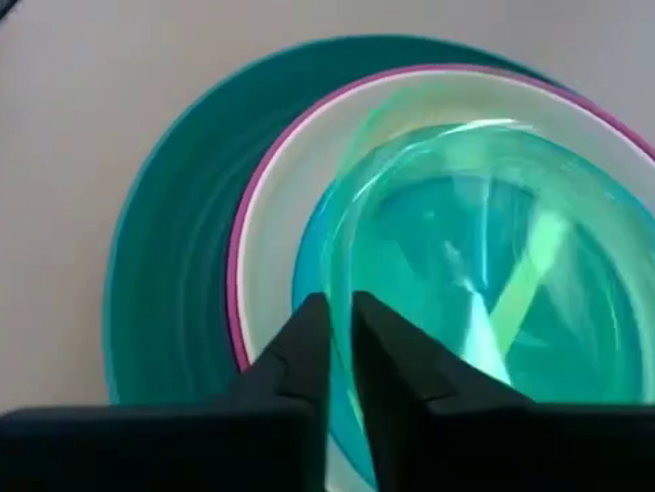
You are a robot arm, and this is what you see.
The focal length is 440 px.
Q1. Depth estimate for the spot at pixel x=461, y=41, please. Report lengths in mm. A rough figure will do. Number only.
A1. 291

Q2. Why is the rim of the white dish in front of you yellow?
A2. The rim of the white dish is not yellow; it is pink or magenta.

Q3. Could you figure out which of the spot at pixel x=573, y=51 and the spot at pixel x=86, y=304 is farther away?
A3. spot at pixel x=573, y=51

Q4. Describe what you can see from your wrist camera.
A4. A stack of round dishes sits on a pale surface, with a dark teal one underneath and a white one with a coloured rim on it. On top are a blue round item and a translucent green one that looks like a clear plastic cup or bowl. The dark fingers of a gripper reach in from the bottom of the view.

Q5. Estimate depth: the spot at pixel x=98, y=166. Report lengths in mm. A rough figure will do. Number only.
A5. 196

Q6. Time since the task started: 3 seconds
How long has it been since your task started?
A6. It has been 3 seconds since the task started.

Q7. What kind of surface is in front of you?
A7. It is a plain, pale surface with a beige or greyish look.

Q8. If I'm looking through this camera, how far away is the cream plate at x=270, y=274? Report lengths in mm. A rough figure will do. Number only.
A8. 153

